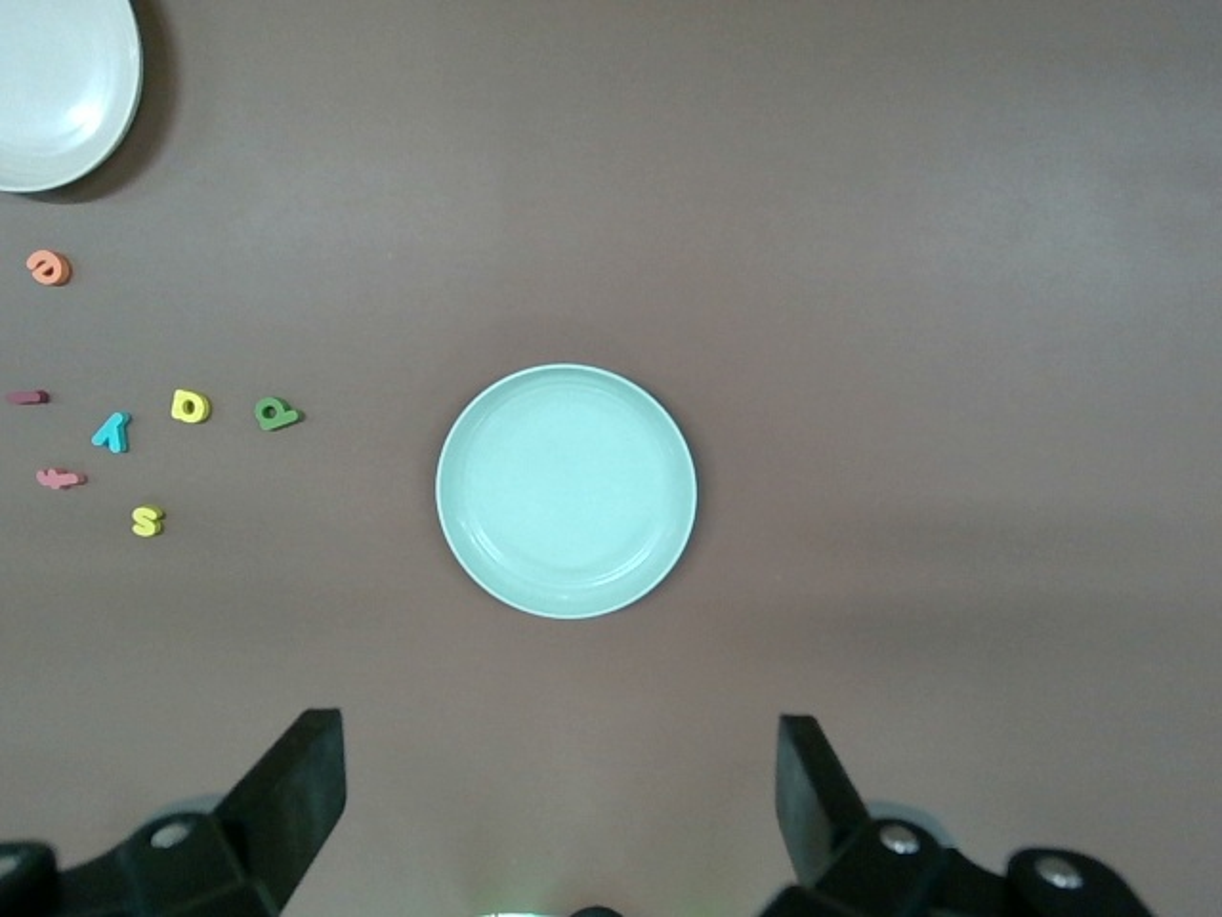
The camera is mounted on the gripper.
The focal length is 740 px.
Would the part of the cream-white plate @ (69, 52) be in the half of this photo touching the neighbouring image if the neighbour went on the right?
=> No
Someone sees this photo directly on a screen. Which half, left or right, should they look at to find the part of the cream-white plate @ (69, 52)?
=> Left
